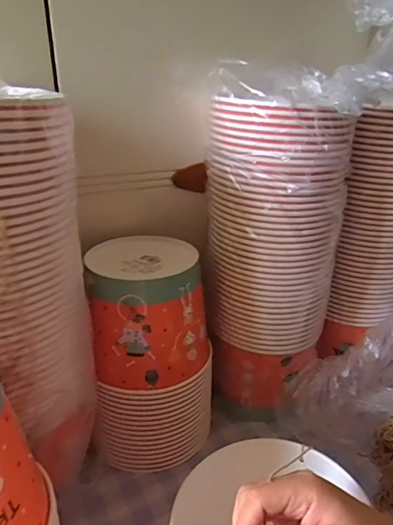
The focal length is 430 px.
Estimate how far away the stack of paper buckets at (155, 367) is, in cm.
53.5
